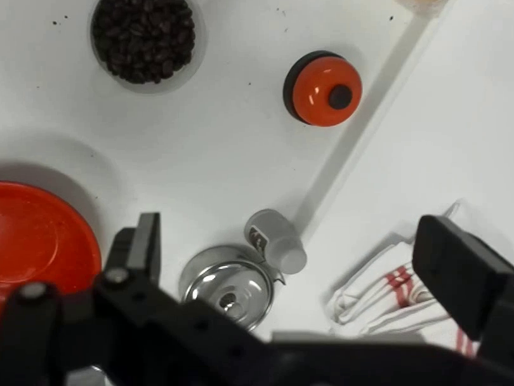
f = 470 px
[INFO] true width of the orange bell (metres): 0.06
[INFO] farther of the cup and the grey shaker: grey shaker
